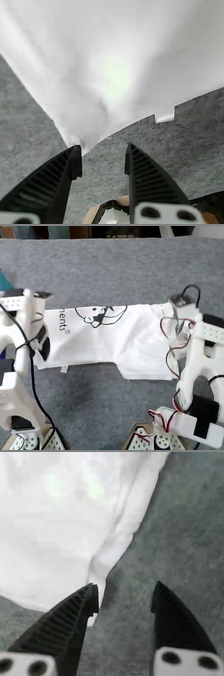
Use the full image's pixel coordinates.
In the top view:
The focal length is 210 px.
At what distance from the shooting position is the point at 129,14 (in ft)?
0.375

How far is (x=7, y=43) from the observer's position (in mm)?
112

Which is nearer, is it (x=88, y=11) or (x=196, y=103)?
(x=88, y=11)

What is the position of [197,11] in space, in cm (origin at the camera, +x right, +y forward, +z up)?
(4.7, 12.1, 5.5)

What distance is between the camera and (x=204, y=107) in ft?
0.573

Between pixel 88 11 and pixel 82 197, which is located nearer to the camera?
pixel 88 11

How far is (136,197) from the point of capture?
85 millimetres

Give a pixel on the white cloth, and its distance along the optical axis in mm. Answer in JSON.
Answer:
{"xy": [112, 70], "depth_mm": 136}

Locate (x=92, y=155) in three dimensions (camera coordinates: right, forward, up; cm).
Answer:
(-1.8, 18.9, -3.9)

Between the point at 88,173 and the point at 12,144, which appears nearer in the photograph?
the point at 12,144

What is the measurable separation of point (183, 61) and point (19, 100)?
11.1cm

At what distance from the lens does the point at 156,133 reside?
7.29 inches

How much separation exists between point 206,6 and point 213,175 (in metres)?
0.198

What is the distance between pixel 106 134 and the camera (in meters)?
0.172

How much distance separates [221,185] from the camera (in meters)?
0.276

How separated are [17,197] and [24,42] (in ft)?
0.262

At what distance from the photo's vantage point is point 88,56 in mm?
127

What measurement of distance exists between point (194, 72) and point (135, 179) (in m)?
0.091
